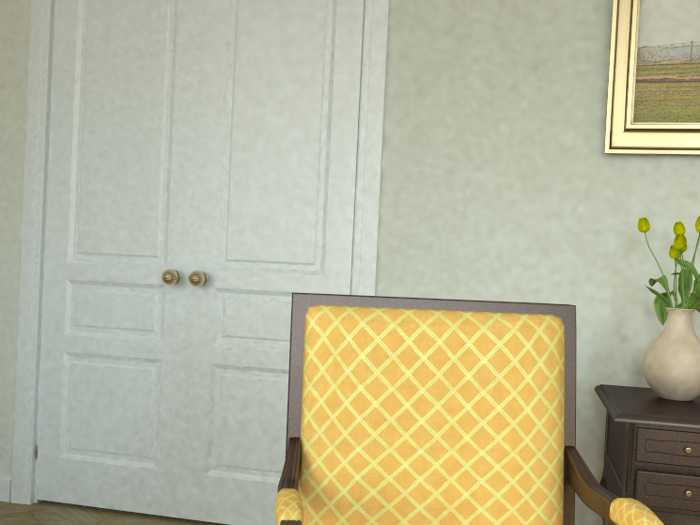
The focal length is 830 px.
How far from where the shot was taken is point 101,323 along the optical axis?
364 cm

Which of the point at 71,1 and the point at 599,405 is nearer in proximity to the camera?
the point at 599,405

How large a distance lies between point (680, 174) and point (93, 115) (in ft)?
8.00

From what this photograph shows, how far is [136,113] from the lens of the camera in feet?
11.9

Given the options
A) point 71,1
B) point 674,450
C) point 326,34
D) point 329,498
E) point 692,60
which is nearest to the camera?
point 329,498

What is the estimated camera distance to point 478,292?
3306 mm

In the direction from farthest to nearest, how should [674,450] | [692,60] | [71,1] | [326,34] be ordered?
1. [71,1]
2. [326,34]
3. [692,60]
4. [674,450]

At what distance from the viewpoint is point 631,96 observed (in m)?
3.16

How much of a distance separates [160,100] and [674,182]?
83.2 inches

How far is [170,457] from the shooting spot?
357 centimetres

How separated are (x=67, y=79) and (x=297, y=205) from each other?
1.21m

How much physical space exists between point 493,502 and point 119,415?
2.22 m

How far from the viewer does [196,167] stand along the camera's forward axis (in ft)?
11.7

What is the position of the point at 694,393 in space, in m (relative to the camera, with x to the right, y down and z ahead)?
(1.09, 0.41, 2.70)

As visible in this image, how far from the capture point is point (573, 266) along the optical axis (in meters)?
3.24

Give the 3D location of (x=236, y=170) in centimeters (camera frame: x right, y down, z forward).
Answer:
(-48, -39, 352)

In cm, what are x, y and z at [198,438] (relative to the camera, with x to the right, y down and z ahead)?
(-65, 76, 354)

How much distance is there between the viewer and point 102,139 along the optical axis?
365 cm

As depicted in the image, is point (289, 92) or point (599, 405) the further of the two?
point (289, 92)

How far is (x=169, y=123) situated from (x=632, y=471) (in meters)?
2.31

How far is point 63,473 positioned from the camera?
3.67 m

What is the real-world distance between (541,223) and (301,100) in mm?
1098
